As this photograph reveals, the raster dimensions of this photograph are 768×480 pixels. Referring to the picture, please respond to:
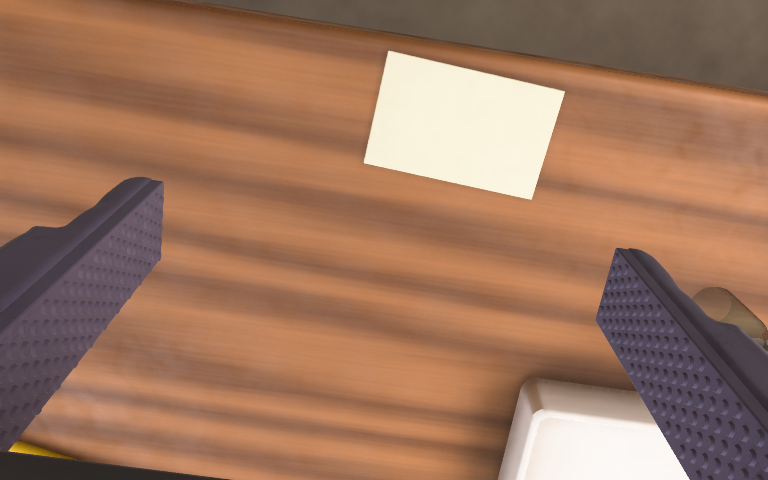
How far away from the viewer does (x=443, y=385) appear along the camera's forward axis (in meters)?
0.65

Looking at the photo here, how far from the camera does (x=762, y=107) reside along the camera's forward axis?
0.56 m

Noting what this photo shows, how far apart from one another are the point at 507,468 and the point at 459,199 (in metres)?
0.25

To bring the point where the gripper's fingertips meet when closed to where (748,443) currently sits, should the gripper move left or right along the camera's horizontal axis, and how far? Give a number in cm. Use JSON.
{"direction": "right", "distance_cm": 6.4}

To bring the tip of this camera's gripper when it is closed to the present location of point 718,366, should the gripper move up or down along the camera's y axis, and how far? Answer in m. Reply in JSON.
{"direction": "down", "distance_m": 0.022}

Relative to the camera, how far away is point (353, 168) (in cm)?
57.8

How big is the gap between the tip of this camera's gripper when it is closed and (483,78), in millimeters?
373

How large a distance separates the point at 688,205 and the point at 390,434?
330 mm

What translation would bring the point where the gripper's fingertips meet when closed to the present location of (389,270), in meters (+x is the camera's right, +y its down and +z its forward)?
(0.004, 0.022, 0.401)

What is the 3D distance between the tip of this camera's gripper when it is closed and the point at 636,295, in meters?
0.07

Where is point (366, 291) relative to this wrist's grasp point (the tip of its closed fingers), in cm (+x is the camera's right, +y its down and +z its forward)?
(-1.6, 4.0, 40.8)

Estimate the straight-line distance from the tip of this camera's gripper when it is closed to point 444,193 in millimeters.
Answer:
382

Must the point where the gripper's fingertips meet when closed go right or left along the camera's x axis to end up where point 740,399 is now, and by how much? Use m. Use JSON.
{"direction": "right", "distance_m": 0.065}

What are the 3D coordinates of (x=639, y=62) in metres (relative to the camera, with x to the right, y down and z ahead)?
(0.461, -0.321, 1.299)

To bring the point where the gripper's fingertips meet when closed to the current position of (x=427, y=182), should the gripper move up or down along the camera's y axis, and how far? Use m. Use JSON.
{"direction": "up", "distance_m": 0.050}

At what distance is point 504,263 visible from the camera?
1.990 feet

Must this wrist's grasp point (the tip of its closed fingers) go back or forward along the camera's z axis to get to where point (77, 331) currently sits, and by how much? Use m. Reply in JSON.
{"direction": "back", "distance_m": 0.058}

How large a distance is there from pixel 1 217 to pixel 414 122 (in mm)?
349

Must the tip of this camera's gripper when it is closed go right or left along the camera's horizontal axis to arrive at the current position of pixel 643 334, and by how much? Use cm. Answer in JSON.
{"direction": "right", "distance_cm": 6.4}

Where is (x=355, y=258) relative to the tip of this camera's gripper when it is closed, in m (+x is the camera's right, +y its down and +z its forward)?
(-0.025, 0.012, 0.398)
